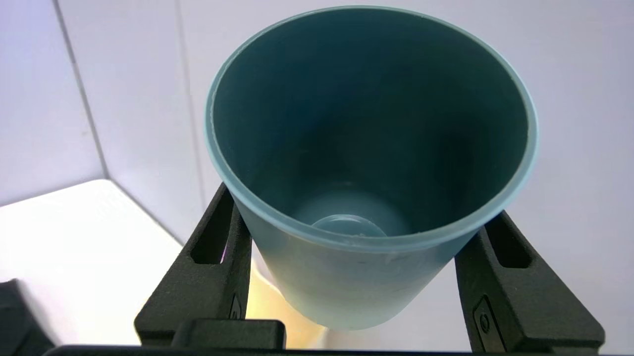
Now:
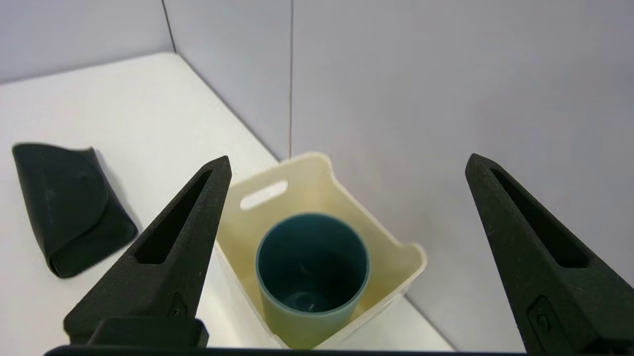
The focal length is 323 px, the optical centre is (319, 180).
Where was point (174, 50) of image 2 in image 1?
[106, 177]
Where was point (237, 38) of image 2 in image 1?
[160, 166]
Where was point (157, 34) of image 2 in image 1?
[89, 164]
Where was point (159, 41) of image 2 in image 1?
[90, 169]
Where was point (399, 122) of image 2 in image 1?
hidden
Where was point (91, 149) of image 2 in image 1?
[14, 280]
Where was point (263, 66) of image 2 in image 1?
[182, 186]
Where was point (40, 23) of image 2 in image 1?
out of view
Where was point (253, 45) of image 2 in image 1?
[173, 171]
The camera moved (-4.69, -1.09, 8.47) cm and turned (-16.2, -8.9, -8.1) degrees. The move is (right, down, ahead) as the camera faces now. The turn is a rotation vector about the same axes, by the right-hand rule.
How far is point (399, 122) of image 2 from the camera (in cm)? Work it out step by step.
In image 1: hidden, so can't triangulate
Estimated depth ≈ 22.8 cm
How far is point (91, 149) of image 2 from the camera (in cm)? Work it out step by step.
In image 1: (14, 280)
Lens distortion: small
Without the rotation = (14, 280) rotated by (16.2, 8.9, 8.1) degrees = (100, 146)
Disparity in x = 100 − 91 = 9 px, too small to triangulate
Estimated depth ≈ 39.3 cm
